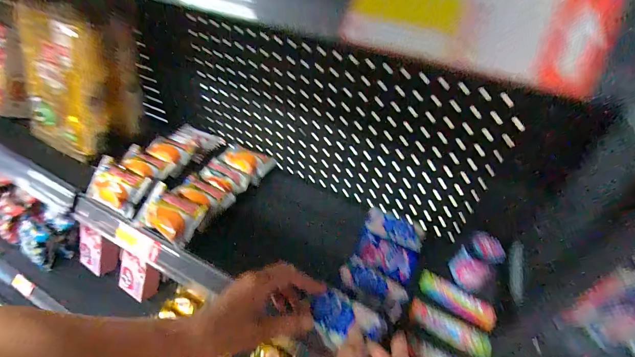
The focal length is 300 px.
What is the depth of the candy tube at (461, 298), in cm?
44.6
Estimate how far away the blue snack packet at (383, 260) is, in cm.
48.9
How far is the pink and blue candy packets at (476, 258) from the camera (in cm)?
45.3
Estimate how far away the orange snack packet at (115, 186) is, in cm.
53.7
